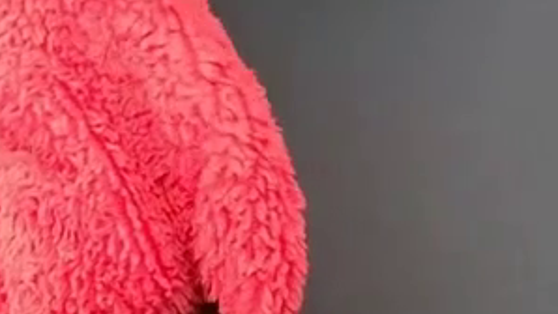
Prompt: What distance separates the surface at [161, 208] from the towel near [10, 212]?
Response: The 3D distance between the surface at [161, 208] and the towel near [10, 212] comes to 31 mm.

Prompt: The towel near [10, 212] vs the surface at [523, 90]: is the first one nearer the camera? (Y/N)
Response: Y

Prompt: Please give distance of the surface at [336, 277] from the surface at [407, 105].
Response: A string stretched from the surface at [336, 277] to the surface at [407, 105] would measure 40 mm.

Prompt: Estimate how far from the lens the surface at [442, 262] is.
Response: The surface at [442, 262] sits 118 mm from the camera.

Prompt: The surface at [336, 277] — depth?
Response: Looking through the camera, the surface at [336, 277] is about 117 mm away.

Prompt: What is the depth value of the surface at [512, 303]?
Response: From the lens, the surface at [512, 303] is about 114 mm away.

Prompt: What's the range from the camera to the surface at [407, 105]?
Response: From the viewpoint of this photo, the surface at [407, 105] is 134 mm away.

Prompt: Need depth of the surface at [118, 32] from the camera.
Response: Looking through the camera, the surface at [118, 32] is about 121 mm away.

